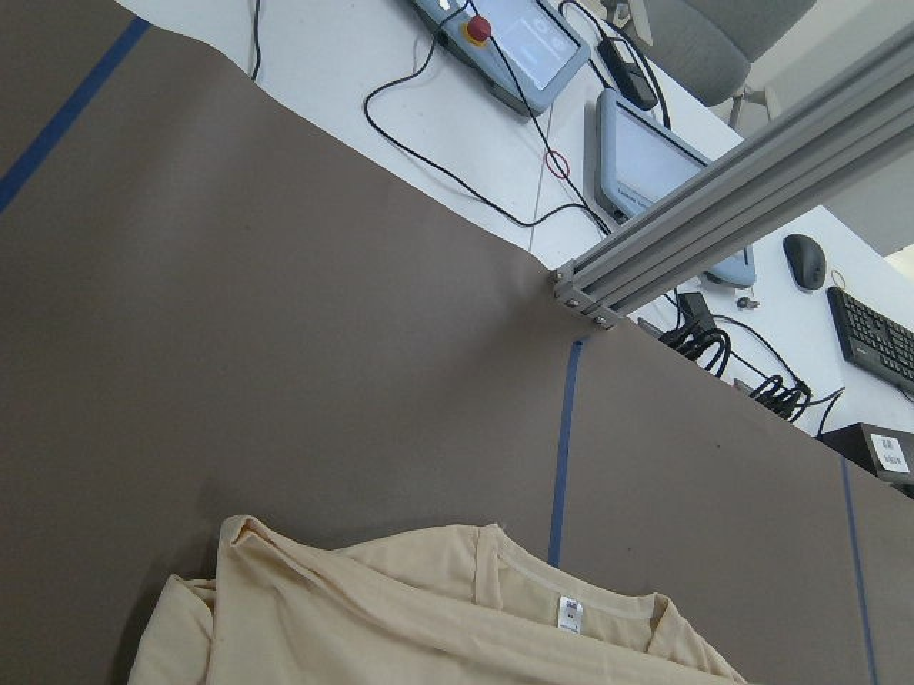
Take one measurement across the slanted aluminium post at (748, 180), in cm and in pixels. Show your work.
True span ≈ 6.3 cm
Opposite edges: (729, 153), (780, 225)
Apparent span = √((780 - 729)² + (225 - 153)²) = 88 px
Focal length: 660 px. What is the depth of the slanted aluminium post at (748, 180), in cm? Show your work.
Distance from the camera = focal length × true span / apparent span = 660 × 6.3 / 88 = 47.2 cm
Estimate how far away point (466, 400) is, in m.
0.480
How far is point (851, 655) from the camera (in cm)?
62.0
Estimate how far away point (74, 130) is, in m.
0.392
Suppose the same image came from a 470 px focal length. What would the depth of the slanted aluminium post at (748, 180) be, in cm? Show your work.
Distance from the camera = focal length × true span / apparent span = 470 × 6.3 / 88 = 33.6 cm
